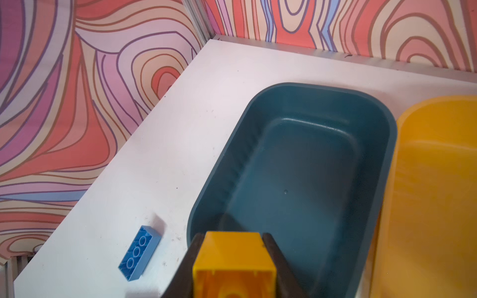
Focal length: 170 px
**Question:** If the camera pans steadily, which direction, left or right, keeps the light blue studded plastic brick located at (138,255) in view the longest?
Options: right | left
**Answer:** left

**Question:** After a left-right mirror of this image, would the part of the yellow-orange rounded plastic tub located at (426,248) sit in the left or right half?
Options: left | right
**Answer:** left

